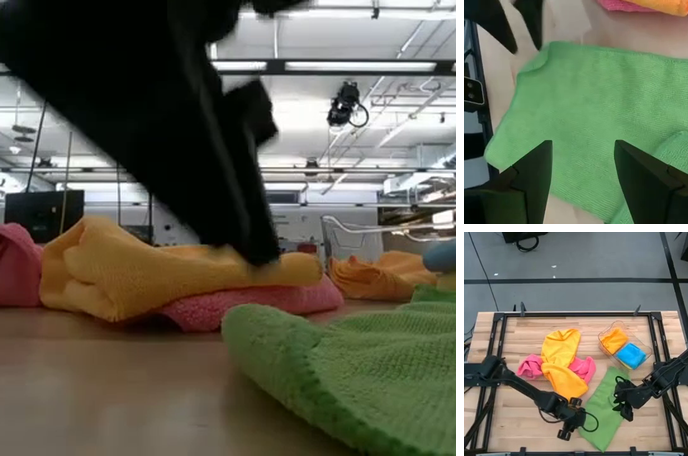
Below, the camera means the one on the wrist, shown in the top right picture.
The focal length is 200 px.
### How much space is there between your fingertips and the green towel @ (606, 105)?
132 millimeters

